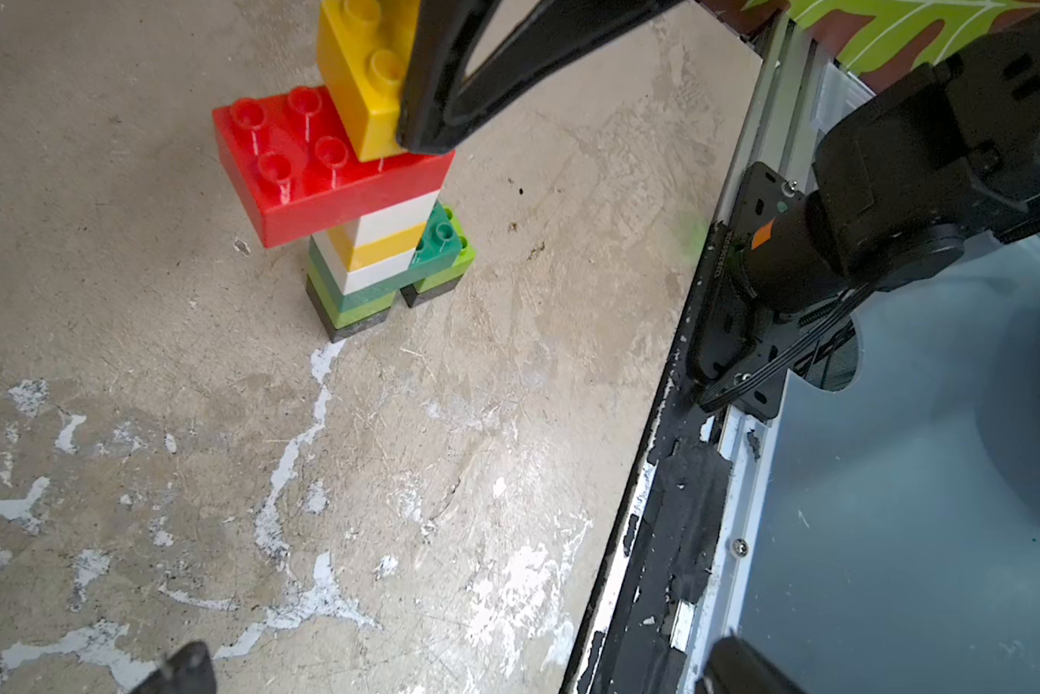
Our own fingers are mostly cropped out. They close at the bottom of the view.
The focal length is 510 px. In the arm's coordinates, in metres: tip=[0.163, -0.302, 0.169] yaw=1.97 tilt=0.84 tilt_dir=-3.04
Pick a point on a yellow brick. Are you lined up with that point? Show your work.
Yellow brick: at (367, 26)
Spot straight below the gripper: (363, 608)
Gap right in the image: about -0.028 m
Gap up in the image: about 0.135 m
Image right, in the arm's axes = (cos(yaw), sin(yaw)) = (cos(1.97), sin(1.97)) = (-0.389, 0.921)
Image up, in the arm's axes = (-sin(yaw), cos(yaw)) = (-0.921, -0.389)
Move = gap right * image right + gap up * image up = -0.028 * (-0.389, 0.921) + 0.135 * (-0.921, -0.389) = (-0.113, -0.078) m
New position = tip + move = (0.163, -0.302) + (-0.113, -0.078) = (0.050, -0.380) m
Distance to move = sqrt((-0.113)^2 + (-0.078)^2) = 0.137 m
Lined up (within 0.02 m)? 0.137 >= 0.02, so no
